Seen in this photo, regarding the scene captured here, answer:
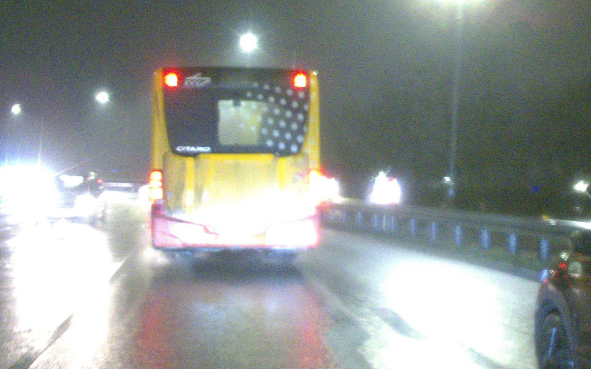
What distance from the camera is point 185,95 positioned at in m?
14.9

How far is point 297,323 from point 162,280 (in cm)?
202

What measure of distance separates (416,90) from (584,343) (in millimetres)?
47459

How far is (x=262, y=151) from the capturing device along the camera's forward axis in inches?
590

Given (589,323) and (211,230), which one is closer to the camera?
(589,323)

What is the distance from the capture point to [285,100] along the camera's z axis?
15076 mm

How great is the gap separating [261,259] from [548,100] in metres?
43.5

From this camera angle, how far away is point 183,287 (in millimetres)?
14950

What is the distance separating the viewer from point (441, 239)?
22.2m

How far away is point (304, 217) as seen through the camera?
1507cm

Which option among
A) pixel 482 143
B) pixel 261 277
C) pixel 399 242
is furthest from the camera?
pixel 482 143

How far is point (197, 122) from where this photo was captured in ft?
49.0

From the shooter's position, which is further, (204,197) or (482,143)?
(482,143)

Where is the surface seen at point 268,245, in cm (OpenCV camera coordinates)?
(-35, 92, 1503)

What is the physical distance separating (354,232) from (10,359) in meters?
17.9

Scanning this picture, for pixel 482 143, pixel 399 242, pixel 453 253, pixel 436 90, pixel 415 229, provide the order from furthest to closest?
1. pixel 436 90
2. pixel 482 143
3. pixel 415 229
4. pixel 399 242
5. pixel 453 253

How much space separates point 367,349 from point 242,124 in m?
6.43

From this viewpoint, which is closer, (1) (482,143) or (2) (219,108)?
(2) (219,108)

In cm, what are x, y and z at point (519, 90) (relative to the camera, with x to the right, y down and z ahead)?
(1222, -484, 5699)

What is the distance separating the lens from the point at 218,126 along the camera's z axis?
49.1 feet

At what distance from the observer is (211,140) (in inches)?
587

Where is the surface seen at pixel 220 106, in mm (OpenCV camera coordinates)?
(-1032, -1045, 14985)

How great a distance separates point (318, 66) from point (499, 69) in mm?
42866
